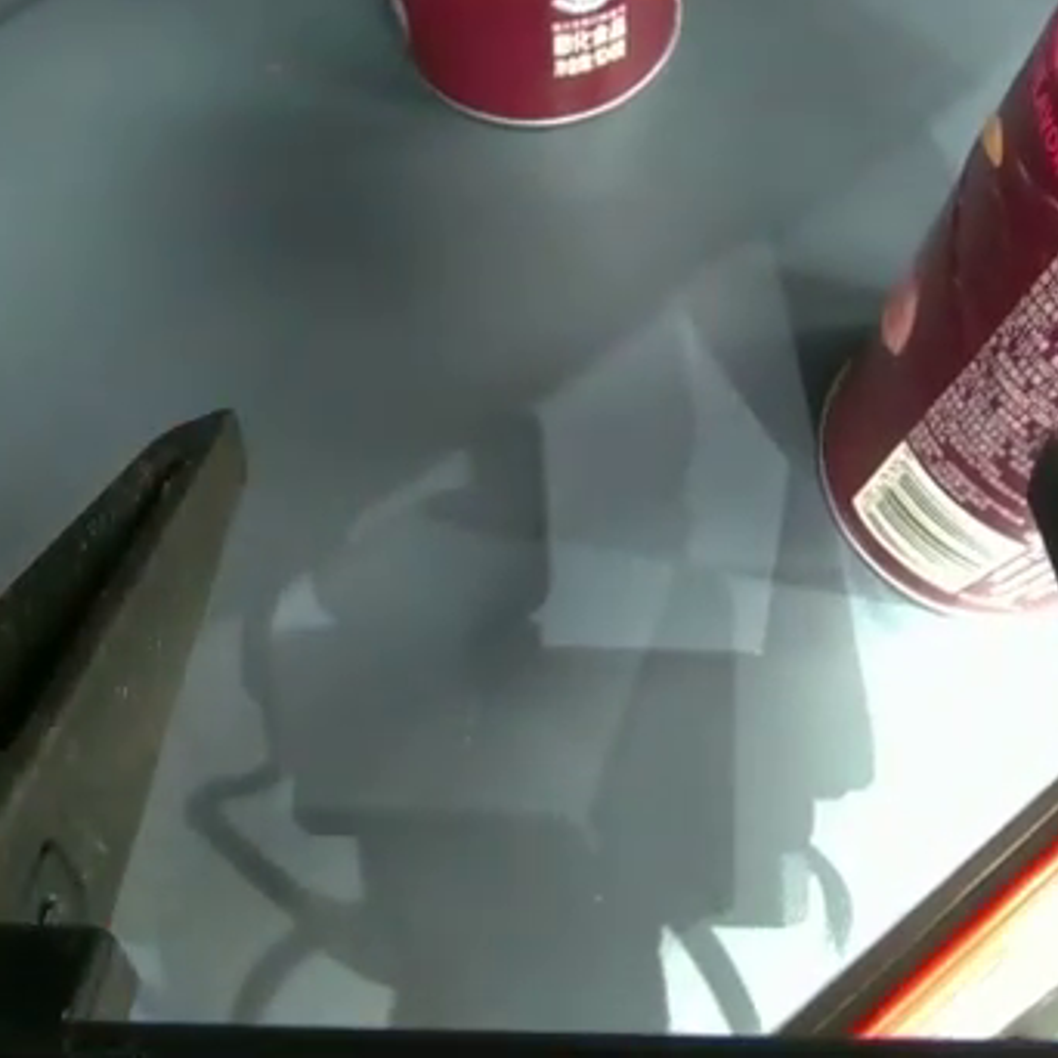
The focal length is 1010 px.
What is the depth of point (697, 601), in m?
0.20
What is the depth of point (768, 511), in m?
0.21
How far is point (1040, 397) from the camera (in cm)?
12.4
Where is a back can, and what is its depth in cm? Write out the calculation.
Pixel: (542, 20)
Edge pixels: (406, 35), (675, 35)
Size in pixels = 675 − 406 = 269 px
Actual size ≈ 6.1 cm
Distance = focal length × actual size / size in pixels = 1010 × 6.1 / 269 = 22.9 cm
